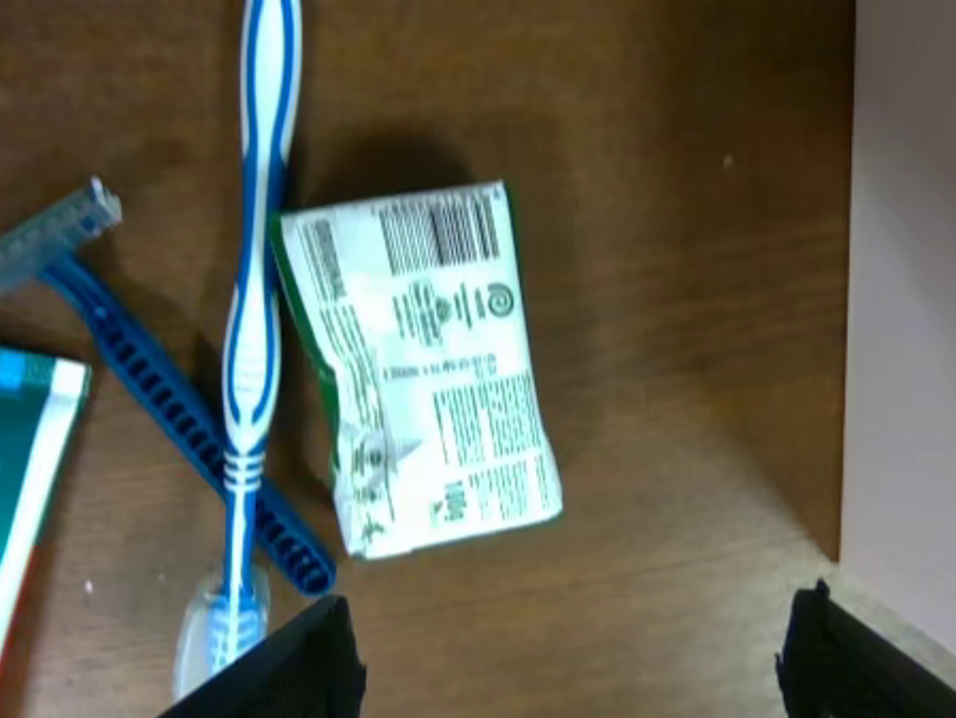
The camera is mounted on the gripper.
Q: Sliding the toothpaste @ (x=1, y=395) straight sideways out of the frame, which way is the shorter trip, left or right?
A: left
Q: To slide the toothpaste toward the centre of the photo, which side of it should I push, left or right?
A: left
